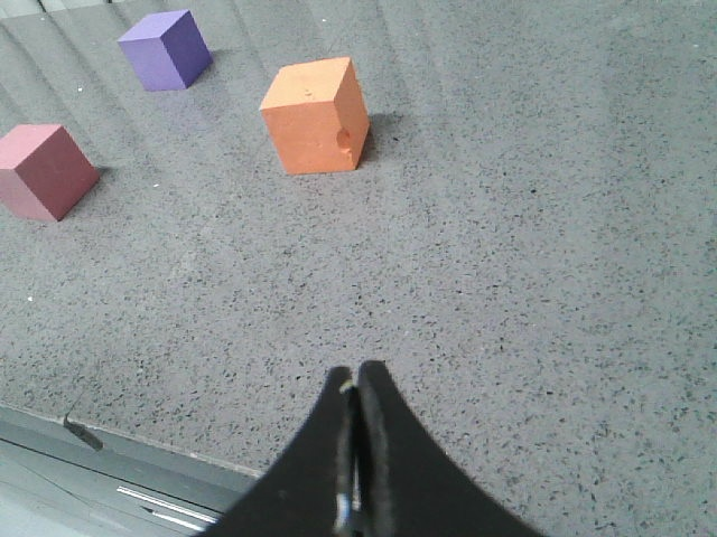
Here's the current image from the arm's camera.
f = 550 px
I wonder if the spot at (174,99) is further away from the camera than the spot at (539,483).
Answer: Yes
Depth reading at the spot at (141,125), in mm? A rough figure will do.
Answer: Somewhere near 567 mm.
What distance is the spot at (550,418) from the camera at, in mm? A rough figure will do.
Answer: 255 mm.
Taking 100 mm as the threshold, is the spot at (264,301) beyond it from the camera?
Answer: Yes
